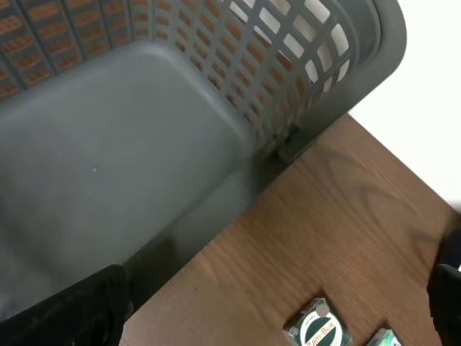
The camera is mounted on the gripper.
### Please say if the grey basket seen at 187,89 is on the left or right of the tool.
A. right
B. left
B

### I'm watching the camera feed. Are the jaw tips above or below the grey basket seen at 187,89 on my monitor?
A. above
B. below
B

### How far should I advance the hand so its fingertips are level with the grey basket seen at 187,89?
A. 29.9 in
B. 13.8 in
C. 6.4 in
B

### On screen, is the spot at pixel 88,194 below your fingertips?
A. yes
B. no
B

